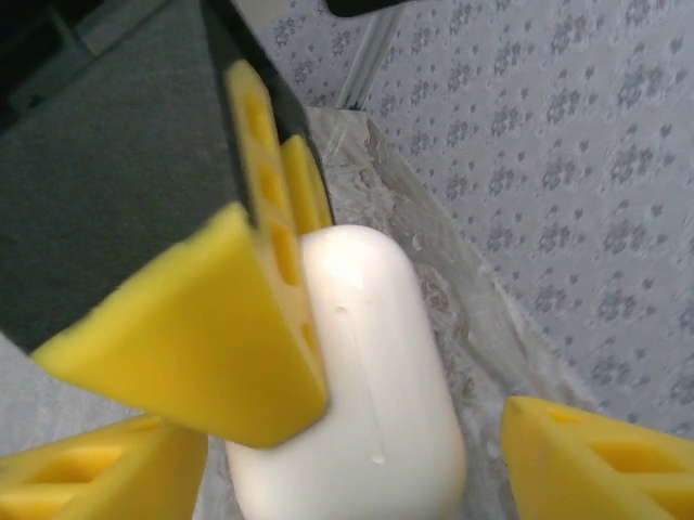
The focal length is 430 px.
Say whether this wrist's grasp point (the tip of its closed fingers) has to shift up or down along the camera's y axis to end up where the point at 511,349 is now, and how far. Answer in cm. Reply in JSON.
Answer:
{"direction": "down", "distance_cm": 8.1}

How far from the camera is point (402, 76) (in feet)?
2.514

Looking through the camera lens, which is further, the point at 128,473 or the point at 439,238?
the point at 439,238

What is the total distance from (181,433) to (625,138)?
0.573m

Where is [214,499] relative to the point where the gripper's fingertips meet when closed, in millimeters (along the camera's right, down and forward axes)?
(-103, 145, 222)

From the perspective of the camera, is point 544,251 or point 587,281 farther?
point 544,251

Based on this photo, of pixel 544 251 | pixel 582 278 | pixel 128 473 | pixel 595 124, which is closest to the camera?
pixel 128 473

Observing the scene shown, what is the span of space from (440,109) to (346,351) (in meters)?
0.706

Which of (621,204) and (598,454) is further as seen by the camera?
(621,204)

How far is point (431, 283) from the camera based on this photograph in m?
0.572

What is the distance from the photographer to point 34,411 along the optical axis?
0.310m

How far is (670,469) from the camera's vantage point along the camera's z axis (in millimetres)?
64

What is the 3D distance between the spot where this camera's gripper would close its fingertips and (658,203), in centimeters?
52.7

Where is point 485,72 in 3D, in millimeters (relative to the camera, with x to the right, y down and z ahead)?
(204, -281, 631)

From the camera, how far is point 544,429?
0.075 meters

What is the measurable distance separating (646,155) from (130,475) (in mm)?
578

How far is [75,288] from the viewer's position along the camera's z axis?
47 mm

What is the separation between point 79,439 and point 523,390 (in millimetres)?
520

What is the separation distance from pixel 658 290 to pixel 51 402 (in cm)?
61.2

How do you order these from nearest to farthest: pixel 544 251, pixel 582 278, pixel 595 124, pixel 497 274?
pixel 595 124
pixel 582 278
pixel 544 251
pixel 497 274

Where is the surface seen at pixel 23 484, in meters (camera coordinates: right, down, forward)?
(-0.047, 0.033, 0.061)

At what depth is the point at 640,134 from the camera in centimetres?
48.1

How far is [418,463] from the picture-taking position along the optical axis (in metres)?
0.073

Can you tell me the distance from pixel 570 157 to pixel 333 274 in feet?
1.872

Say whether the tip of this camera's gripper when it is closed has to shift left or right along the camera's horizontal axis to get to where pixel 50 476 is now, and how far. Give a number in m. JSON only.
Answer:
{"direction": "left", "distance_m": 0.049}

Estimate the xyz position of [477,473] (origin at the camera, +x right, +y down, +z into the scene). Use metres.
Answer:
(0.126, 0.211, 0.412)

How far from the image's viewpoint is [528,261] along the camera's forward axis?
0.614 metres
